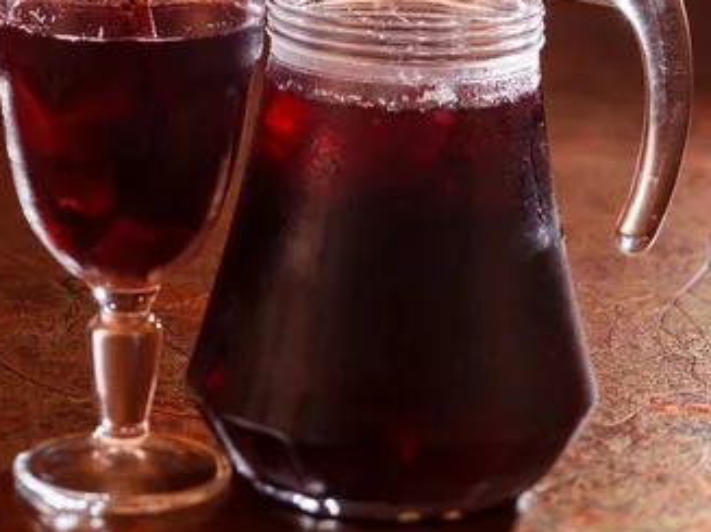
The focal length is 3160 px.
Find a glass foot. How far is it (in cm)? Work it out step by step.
Pixel: (120, 474)
Opposite edges: (14, 476), (229, 472)
Size in pixels = sqrt((229 - 14)^2 + (476 - 472)^2) = 215 px
Physical size ≈ 6.0 cm
Distance = focal length * physical size / size in pixels = 3160 * 6.0 / 215 = 88.2 cm
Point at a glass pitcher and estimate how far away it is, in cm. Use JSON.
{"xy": [412, 181], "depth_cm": 85.4}
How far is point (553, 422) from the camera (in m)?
0.864
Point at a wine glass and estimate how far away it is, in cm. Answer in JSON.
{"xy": [122, 176], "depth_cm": 87.7}
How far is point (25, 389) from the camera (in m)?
0.951
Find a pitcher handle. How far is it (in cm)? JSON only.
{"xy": [659, 64], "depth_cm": 89.9}
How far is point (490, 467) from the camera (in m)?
0.850
